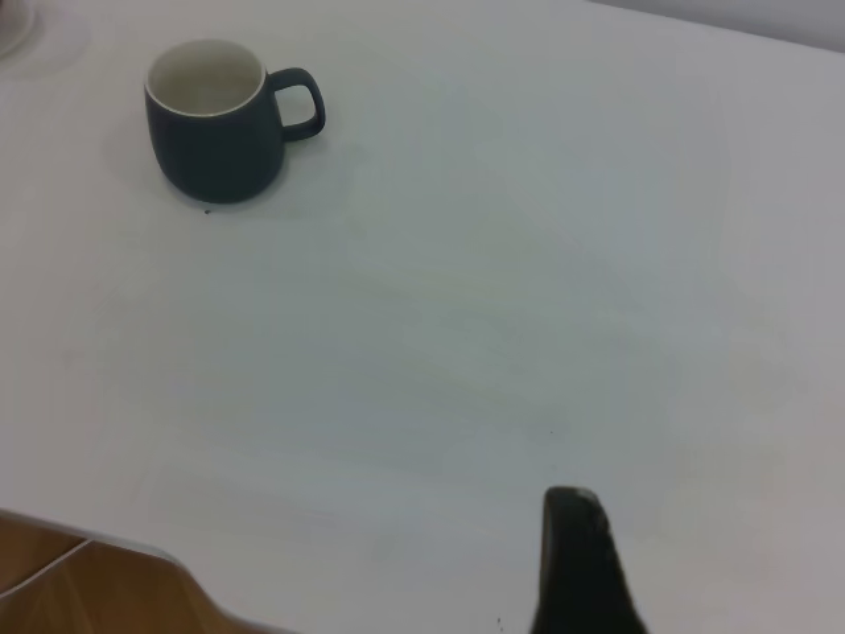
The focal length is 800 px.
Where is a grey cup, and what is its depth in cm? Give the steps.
Position in the image: (214, 134)
Edge pixels: (165, 173), (265, 66)
Size in the image = sqrt((265 - 165)**2 + (173 - 66)**2) = 146 px
Real size ~ 10.7 cm
Depth = focal length * real size / size in the image = 800 * 10.7 / 146 = 58.6 cm
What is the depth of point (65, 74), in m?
0.66
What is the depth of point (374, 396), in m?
0.52
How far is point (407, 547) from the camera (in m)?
0.47
